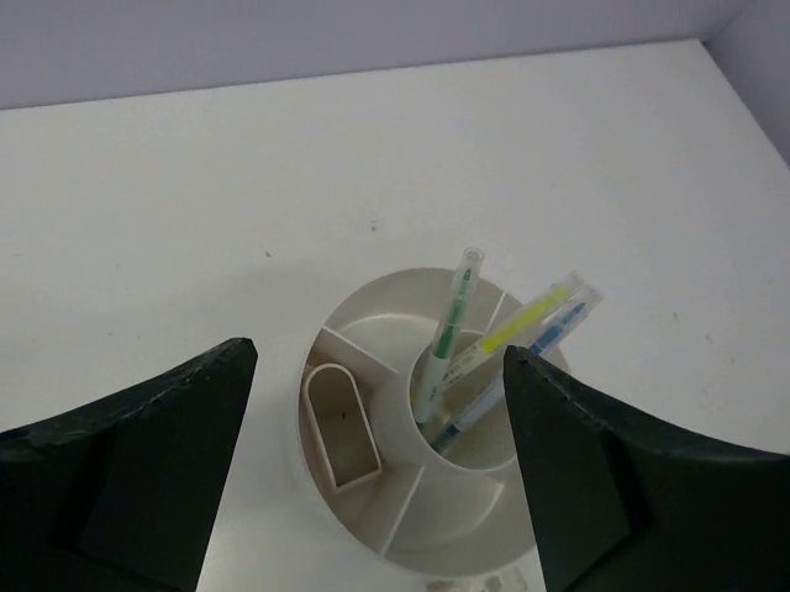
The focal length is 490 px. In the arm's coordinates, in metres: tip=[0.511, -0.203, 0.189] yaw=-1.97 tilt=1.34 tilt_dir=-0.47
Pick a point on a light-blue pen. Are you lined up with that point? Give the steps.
Light-blue pen: pixel (565, 320)
Going straight down, the gripper lands at: (328, 412)
Gap right in the picture: about 0.085 m
Gap up in the picture: about 0.030 m
Picture right, in the arm's axes = (cos(yaw), sin(yaw)) = (cos(-1.97), sin(-1.97)) = (-0.389, -0.921)
Picture up, in the arm's axes = (-sin(yaw), cos(yaw)) = (0.921, -0.389)
Move = gap right * picture right + gap up * picture up = 0.085 * (-0.389, -0.921) + 0.030 * (0.921, -0.389) = (-0.005, -0.090) m
Goal = tip + move = (0.511, -0.203) + (-0.005, -0.090) = (0.506, -0.293) m
Distance to move = sqrt((-0.005)^2 + (-0.090)^2) = 0.090 m
Lined up (within 0.02 m)? 0.090 >= 0.02, so no
